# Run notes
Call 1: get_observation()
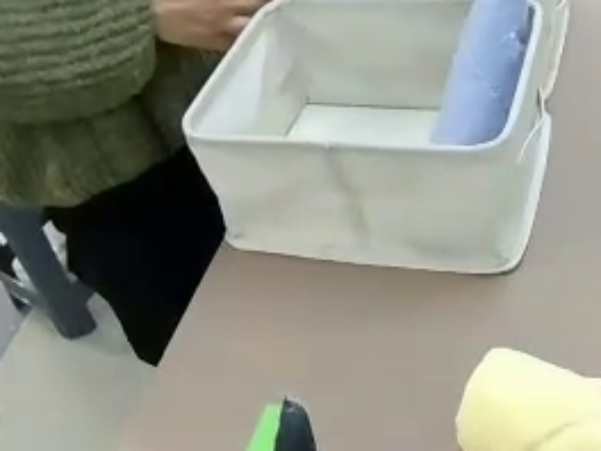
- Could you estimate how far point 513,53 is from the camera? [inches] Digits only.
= 24.8
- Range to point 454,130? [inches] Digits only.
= 25.5
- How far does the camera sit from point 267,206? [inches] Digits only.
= 28.3
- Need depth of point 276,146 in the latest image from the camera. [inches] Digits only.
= 26.2
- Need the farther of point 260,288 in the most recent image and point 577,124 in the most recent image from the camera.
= point 577,124 in the most recent image
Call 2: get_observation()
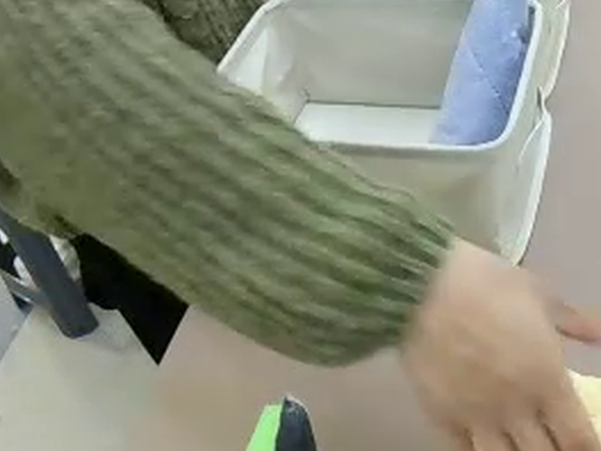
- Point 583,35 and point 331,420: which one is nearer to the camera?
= point 331,420
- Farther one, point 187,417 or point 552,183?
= point 552,183
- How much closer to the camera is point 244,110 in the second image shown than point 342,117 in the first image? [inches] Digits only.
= 15.6
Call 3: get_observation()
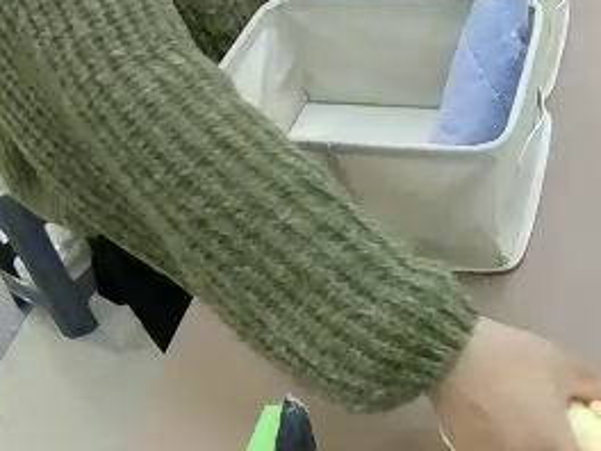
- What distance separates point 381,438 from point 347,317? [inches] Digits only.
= 6.7
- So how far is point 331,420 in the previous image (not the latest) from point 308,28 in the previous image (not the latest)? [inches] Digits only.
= 15.1
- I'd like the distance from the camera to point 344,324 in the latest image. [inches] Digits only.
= 18.3
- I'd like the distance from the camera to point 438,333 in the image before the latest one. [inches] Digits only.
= 16.9
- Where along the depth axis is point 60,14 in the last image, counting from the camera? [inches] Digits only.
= 19.0
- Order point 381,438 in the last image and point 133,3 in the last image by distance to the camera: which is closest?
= point 133,3 in the last image
